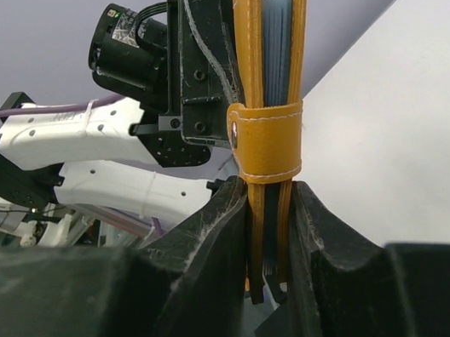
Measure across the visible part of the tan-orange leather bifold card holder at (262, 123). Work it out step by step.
Real size ≈ 2.4 cm
Edges: (228, 129), (300, 132)
Apparent size = √((300 − 228)² + (132 − 129)²) = 72 px
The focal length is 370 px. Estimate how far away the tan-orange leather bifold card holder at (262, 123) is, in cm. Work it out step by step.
Distance from the camera = focal length × real size ÷ apparent size = 370 × 2.4 ÷ 72 = 12.3 cm
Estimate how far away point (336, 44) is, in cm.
79.6
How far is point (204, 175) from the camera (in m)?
0.852
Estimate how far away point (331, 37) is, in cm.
78.4
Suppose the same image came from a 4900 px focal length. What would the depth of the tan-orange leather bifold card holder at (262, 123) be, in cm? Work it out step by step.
Distance from the camera = focal length × real size ÷ apparent size = 4900 × 2.4 ÷ 72 = 163.3 cm
